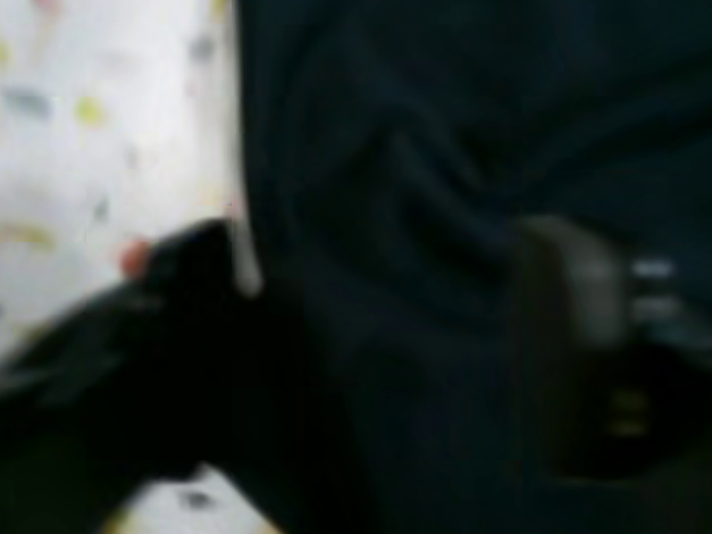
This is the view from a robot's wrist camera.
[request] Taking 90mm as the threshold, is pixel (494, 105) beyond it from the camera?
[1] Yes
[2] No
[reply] 1
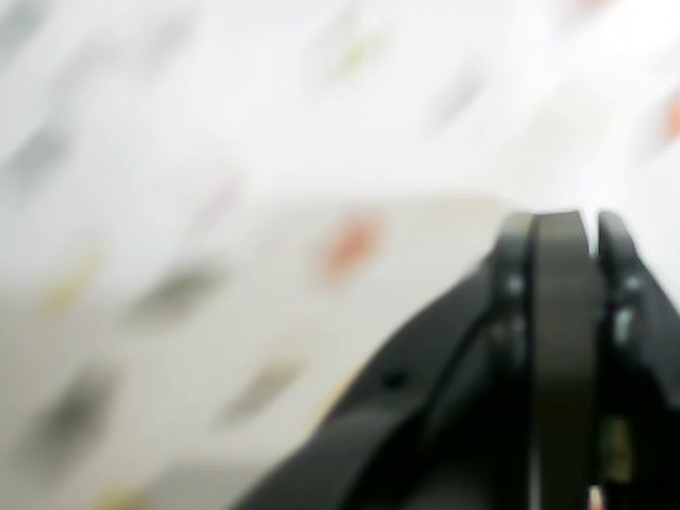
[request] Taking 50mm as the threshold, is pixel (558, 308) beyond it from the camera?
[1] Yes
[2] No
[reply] 1
